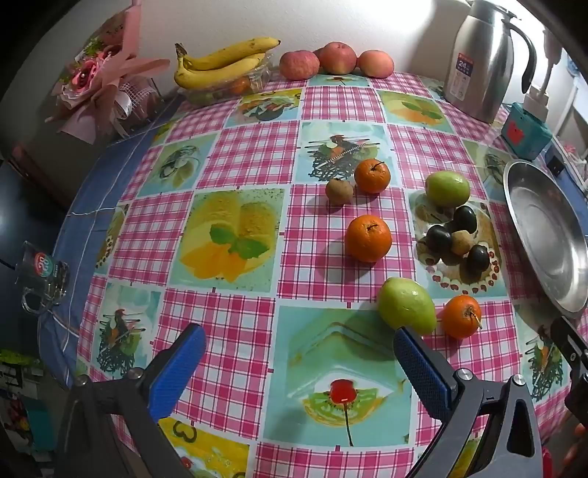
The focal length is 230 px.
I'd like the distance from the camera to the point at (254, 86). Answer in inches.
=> about 12.8 inches
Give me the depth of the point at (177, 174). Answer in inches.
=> about 10.8 inches
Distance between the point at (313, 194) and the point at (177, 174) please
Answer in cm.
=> about 20.3 centimetres
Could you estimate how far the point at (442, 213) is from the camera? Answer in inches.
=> about 8.0 inches
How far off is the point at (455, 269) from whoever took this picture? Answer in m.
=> about 0.179 metres
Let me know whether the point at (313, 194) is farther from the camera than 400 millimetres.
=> nope
